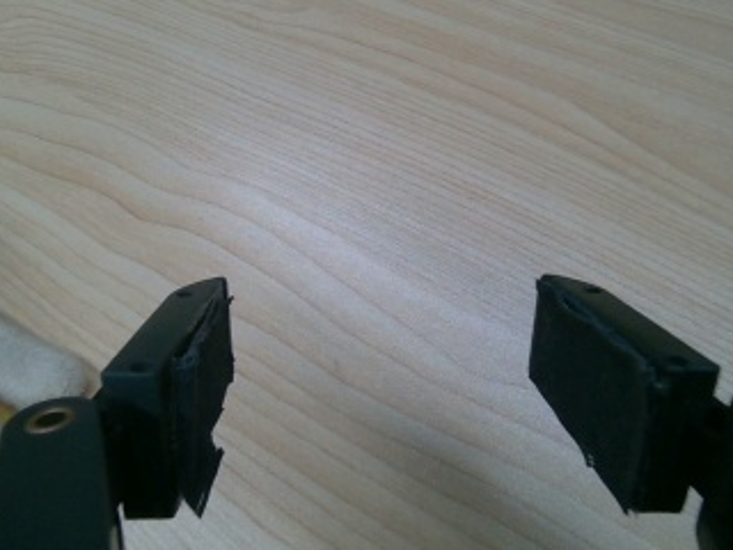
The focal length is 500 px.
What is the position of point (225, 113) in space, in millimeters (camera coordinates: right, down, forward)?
(-59, -67, 204)

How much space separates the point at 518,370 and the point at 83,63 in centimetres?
23.2

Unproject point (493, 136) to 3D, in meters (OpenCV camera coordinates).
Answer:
(0.047, -0.052, 0.189)

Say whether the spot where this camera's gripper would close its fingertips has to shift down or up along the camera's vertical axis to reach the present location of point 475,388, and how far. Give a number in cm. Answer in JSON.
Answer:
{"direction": "down", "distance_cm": 2.6}

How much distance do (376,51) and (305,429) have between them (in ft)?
0.53

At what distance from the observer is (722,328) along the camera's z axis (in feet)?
0.49

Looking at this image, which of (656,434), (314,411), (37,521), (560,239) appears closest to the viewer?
(37,521)

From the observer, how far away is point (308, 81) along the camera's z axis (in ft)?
0.69

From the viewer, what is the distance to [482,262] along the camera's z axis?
0.540ft

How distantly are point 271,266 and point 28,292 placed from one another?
88 millimetres

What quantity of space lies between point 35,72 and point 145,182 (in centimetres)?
9.9

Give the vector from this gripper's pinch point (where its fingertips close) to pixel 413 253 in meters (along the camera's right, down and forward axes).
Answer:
(0.013, -0.014, 0.055)

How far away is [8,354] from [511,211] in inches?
6.86

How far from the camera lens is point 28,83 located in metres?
0.22

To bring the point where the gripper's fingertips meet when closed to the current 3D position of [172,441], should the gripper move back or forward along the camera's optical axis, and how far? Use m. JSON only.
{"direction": "back", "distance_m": 0.045}

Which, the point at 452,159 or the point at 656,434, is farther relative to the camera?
the point at 452,159

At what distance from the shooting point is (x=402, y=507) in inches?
5.20

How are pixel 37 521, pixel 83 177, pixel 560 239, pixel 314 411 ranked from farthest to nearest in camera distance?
pixel 83 177, pixel 560 239, pixel 314 411, pixel 37 521

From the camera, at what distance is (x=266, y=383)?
0.491 feet

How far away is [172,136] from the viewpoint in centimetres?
20.0

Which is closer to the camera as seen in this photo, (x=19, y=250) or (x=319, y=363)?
(x=319, y=363)

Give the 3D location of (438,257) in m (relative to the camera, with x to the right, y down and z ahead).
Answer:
(0.024, -0.006, 0.167)

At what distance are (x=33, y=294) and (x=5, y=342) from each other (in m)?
0.02

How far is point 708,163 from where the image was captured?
0.18 metres

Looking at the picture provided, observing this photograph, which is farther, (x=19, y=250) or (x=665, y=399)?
(x=19, y=250)

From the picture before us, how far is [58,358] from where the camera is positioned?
0.510 feet

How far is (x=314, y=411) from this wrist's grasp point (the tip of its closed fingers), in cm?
5.0
